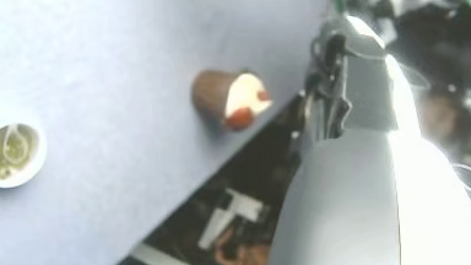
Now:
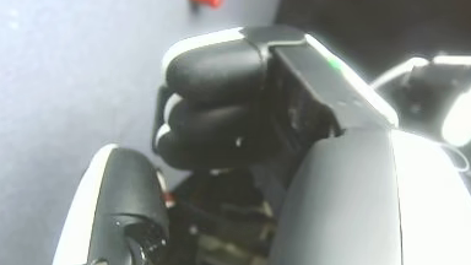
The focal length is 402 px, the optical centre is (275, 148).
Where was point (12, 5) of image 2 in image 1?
out of view
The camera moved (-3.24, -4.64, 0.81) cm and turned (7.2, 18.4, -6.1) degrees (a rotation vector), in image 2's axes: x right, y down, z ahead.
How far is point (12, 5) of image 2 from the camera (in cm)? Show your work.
Same point in image 1: out of view, so can't triangulate
Depth by eye ≈ 20.1 cm
